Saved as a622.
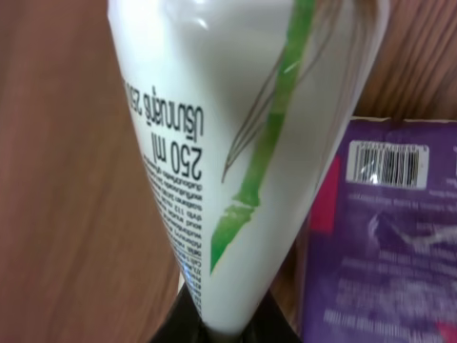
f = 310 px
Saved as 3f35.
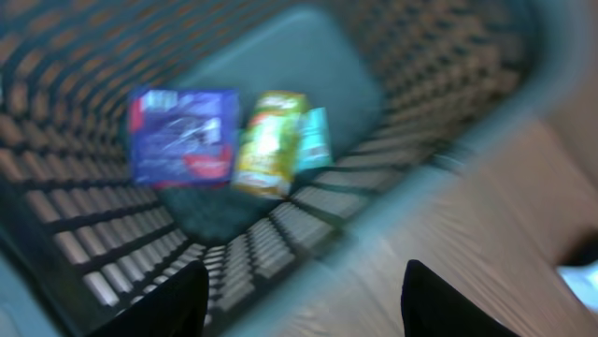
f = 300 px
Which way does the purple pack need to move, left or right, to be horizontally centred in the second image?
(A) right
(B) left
A
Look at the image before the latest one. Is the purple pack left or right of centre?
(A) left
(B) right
B
